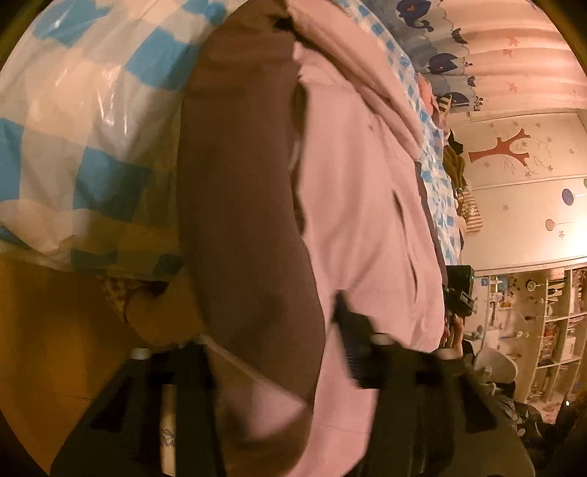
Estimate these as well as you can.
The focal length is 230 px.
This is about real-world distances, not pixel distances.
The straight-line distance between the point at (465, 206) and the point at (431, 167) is 81.4 cm.
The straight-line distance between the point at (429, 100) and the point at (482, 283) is 136.4 cm.
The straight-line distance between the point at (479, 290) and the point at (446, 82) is 155.2 cm.
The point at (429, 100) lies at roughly 98.5 cm from the camera.
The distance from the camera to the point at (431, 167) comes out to 85.4 cm.
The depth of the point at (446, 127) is 109.6 cm.
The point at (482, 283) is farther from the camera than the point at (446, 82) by 24.3 cm.
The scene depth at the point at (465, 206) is 131.5 cm.
